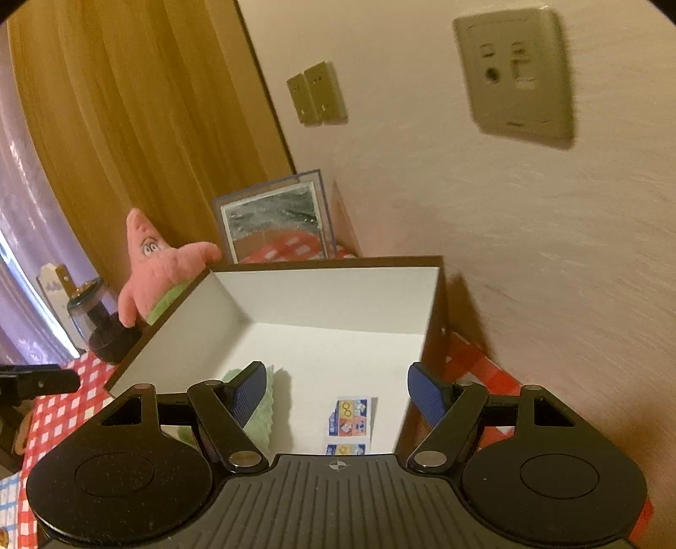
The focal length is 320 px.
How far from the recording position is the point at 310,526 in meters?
0.043

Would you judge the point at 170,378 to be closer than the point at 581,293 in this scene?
No

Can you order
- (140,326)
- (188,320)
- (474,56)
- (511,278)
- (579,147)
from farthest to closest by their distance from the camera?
1. (140,326)
2. (188,320)
3. (511,278)
4. (474,56)
5. (579,147)

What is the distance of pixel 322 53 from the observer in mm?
331

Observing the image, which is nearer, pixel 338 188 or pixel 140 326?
pixel 338 188

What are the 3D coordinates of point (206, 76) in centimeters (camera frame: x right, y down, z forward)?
(-26.1, -42.8, 48.5)

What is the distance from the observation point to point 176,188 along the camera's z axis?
56.3 centimetres

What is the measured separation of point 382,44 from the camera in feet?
0.784

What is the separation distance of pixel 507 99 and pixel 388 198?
232 mm

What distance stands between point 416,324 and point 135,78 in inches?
26.30

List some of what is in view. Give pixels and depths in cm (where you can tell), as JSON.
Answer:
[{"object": "green cloth", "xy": [257, 418]}, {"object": "pink star plush toy", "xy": [160, 261], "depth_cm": 49.9}, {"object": "lid", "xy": [86, 294], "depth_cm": 45.9}, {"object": "small colourful wipe packet", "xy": [350, 418], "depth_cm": 31.0}]

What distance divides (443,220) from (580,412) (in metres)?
0.244

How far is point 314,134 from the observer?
0.492m

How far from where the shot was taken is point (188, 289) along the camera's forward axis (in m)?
0.420

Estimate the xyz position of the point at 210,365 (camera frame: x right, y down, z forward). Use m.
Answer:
(-0.188, 0.110, 0.434)

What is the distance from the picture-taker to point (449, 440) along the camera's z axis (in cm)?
6.9

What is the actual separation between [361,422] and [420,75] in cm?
33.8

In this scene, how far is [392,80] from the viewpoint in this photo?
0.260 meters
